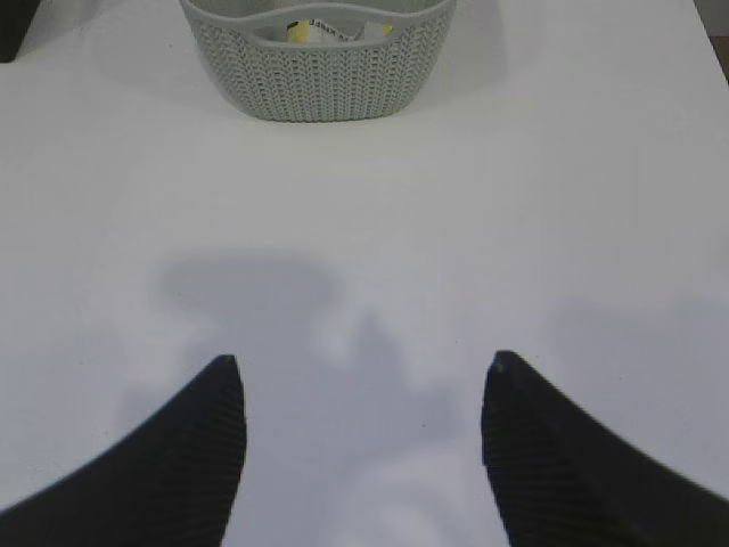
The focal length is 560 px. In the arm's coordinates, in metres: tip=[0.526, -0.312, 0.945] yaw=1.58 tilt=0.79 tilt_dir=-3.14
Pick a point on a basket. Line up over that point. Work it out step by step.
Basket: pixel (281, 80)
Going straight down, the gripper lands at: (352, 424)
Offset right in the picture: about -0.038 m
Offset up in the picture: about 0.180 m
Picture right, in the arm's axes = (cos(yaw), sin(yaw)) = (cos(1.58), sin(1.58)) = (-0.009, 1.000)
Picture up, in the arm's axes = (-sin(yaw), cos(yaw)) = (-1.000, -0.009)
Move = offset right * picture right + offset up * picture up = -0.038 * (-0.009, 1.000) + 0.180 * (-1.000, -0.009) = (-0.180, -0.040) m
Goal = tip + move = (0.526, -0.312) + (-0.180, -0.040) = (0.346, -0.352) m
Length of the move = sqrt((-0.180)^2 + (-0.040)^2) = 0.184 m
Lined up to begin with (within 0.02 m)? 0.184 >= 0.02, so no
